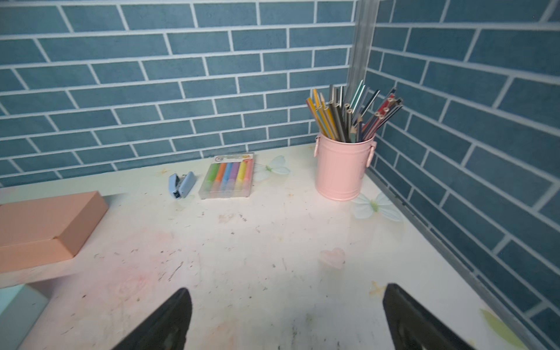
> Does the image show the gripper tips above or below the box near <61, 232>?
Below.
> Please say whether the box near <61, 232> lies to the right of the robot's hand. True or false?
False.
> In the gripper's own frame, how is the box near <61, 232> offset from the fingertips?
Left by 0.326 m, down by 0.103 m, forward by 0.170 m.
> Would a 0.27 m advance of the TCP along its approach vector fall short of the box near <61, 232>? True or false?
False.
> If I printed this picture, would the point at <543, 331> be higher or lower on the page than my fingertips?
Lower.
